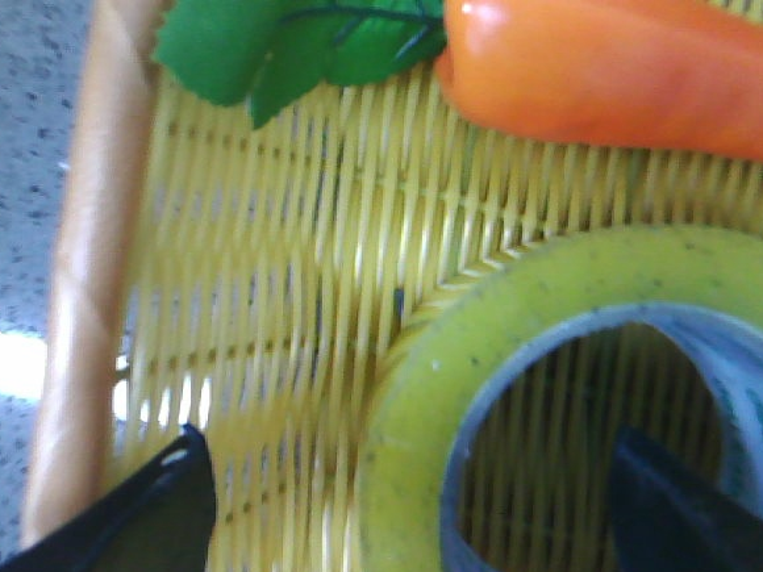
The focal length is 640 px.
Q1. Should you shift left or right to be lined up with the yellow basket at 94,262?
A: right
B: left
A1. B

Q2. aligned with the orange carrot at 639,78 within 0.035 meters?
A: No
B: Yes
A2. A

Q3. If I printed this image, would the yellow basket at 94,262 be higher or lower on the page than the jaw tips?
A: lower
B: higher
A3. B

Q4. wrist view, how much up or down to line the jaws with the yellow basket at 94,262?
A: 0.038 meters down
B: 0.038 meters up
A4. B

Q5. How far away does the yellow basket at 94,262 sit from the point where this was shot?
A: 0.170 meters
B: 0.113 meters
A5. B

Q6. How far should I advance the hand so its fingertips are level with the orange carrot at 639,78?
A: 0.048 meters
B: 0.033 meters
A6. A

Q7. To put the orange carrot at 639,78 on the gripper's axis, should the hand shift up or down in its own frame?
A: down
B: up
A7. B

